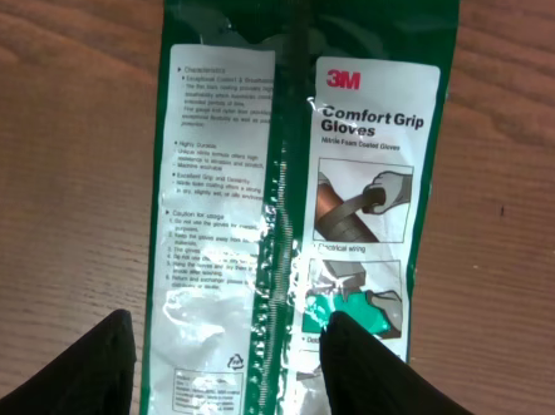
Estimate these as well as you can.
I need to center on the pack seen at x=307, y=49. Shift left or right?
Right.
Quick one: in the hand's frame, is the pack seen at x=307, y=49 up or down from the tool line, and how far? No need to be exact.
Up by 5 centimeters.
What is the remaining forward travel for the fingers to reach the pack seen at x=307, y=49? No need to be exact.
13 centimeters.
